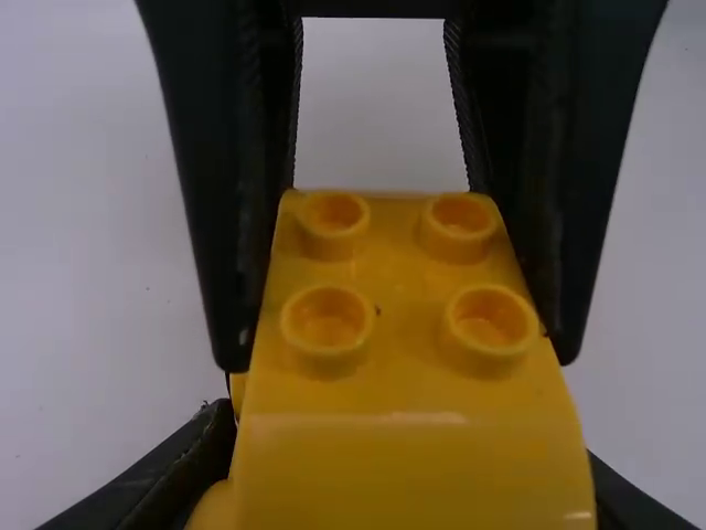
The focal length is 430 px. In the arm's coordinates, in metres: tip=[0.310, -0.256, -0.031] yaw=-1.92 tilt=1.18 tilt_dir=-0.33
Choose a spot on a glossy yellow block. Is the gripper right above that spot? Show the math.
Glossy yellow block: at (408, 405)
Going straight down, the gripper lands at: (364, 425)
Error right in the picture ≈ 0.007 m
Error up in the picture ≈ -0.018 m (as if seen from straight overhead; perspective puts the point's pixel above the landing spot)
Picture right, in the arm's axes = (cos(yaw), sin(yaw)) = (cos(-1.92), sin(-1.92)) = (-0.342, -0.940)
Picture up, in the arm's axes = (-sin(yaw), cos(yaw)) = (0.940, -0.342)
Move = error right · picture right + error up · picture up = 0.007 · (-0.342, -0.940) + (-0.018) · (0.940, -0.342) = (-0.019, 0.000) m
New position = tip + move = (0.310, -0.256) + (-0.019, 0.000) = (0.291, -0.256) m
Length of the move = √((-0.019)² + 0.000²) = 0.019 m
Lined up (within 0.02 m)? 0.019 < 0.02, so yes
